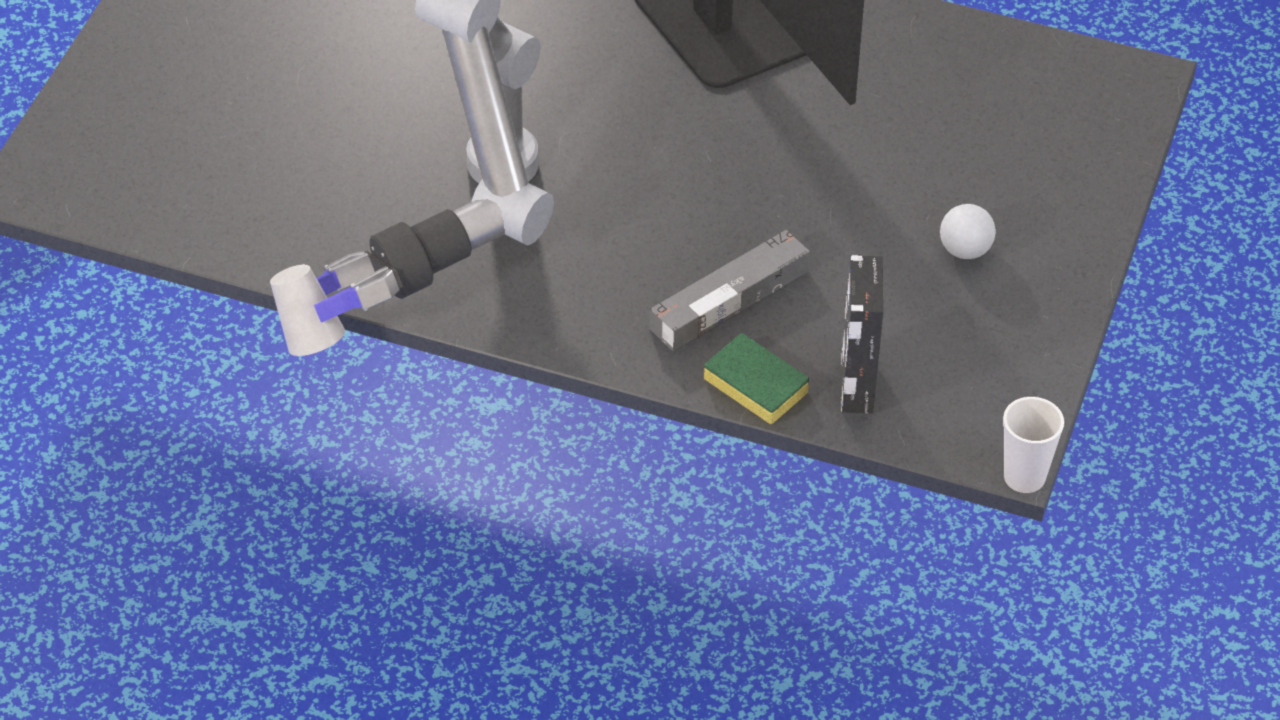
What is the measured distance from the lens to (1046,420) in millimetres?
3766

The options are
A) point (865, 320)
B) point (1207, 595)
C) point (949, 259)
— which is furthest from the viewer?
point (1207, 595)

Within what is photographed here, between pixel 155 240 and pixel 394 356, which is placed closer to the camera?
pixel 155 240

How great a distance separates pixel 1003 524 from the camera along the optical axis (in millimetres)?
4720

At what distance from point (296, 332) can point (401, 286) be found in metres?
0.132

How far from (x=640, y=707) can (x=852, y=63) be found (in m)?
1.007

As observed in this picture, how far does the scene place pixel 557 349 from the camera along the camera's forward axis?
3.929 metres

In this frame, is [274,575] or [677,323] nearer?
[677,323]

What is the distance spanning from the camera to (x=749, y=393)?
151.68 inches

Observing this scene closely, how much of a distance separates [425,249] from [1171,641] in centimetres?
134.0

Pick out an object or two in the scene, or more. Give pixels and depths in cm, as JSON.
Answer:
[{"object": "cup", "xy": [1030, 442], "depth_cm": 371.1}]

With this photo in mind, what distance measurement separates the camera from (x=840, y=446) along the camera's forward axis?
383.7cm

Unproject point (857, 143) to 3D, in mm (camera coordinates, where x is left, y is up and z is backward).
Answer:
(-273, 272, -4158)

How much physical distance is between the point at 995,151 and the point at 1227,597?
0.856 metres

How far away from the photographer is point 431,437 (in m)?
4.812

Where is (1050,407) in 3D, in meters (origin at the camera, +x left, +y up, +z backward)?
(-0.465, -0.054, -3.750)

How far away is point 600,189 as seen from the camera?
4.101m

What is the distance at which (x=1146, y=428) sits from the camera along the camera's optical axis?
190.50 inches
